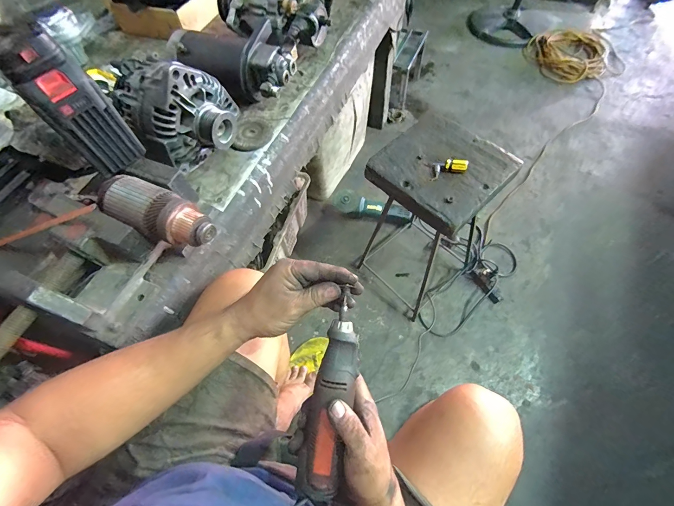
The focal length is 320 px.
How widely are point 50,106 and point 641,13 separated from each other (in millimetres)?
2762

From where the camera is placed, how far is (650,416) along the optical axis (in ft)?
2.88

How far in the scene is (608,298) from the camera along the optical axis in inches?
43.13

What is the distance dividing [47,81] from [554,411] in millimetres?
1260

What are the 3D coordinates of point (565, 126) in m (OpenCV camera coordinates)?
(0.990, -0.551, 1.389)

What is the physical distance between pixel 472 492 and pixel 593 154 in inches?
59.02

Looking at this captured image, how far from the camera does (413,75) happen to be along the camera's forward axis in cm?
161.1

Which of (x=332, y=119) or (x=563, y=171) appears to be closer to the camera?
(x=332, y=119)

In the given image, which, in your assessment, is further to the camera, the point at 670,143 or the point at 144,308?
the point at 670,143

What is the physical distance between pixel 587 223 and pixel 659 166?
482 mm

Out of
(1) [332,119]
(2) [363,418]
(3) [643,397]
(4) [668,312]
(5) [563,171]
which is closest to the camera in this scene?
(2) [363,418]

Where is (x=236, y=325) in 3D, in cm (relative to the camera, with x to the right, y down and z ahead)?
(-11.8, 8.4, 37.6)

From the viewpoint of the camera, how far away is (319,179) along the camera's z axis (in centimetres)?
112.0

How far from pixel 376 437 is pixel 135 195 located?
0.43 meters

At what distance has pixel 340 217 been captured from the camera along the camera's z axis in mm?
1216

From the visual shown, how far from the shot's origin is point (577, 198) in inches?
49.14

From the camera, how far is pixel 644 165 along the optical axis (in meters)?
1.34

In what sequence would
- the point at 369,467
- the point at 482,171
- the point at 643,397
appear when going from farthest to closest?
the point at 643,397 > the point at 482,171 > the point at 369,467

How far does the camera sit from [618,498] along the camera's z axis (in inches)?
34.33

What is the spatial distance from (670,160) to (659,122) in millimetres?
198

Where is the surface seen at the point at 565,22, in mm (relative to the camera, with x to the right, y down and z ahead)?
(1260, -1274, 1768)

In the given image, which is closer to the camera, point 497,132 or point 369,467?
point 369,467

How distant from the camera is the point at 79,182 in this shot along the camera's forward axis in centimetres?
60.3
